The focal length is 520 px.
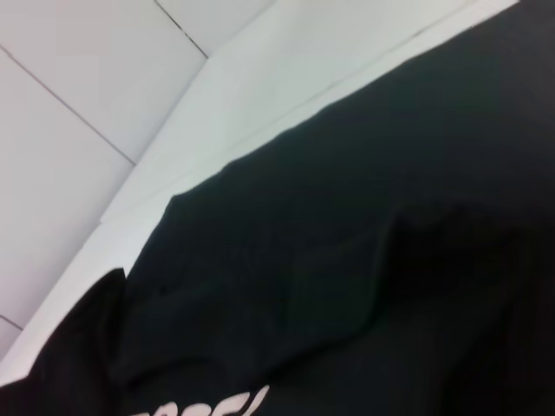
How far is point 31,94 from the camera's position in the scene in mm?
989

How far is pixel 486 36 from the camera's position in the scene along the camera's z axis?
0.42 m

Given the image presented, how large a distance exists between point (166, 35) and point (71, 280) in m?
0.67

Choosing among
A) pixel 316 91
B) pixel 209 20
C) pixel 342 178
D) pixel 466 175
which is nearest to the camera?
pixel 466 175

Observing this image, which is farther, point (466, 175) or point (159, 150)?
point (159, 150)

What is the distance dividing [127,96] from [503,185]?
0.99m

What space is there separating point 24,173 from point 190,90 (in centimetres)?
42.5

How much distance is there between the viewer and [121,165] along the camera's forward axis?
3.589 feet

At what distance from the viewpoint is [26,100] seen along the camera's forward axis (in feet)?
3.21

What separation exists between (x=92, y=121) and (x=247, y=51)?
0.34 metres

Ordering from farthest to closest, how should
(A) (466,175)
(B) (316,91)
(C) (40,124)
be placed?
(C) (40,124) → (B) (316,91) → (A) (466,175)

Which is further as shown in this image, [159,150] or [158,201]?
[159,150]

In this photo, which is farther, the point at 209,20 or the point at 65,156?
the point at 209,20

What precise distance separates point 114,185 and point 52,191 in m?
0.13

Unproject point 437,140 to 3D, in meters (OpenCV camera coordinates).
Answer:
(0.109, -0.048, 0.371)

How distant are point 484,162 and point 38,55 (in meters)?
0.95

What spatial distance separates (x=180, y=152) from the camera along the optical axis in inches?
35.80

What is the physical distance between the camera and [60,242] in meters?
0.97

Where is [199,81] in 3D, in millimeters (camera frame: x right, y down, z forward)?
(-194, -297, 1223)

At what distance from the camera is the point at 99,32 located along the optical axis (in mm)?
1123

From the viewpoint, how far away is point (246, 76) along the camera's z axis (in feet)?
3.04

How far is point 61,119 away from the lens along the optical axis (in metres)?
1.02

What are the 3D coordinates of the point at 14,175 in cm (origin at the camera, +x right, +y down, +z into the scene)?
(-47.3, -6.0, 93.6)
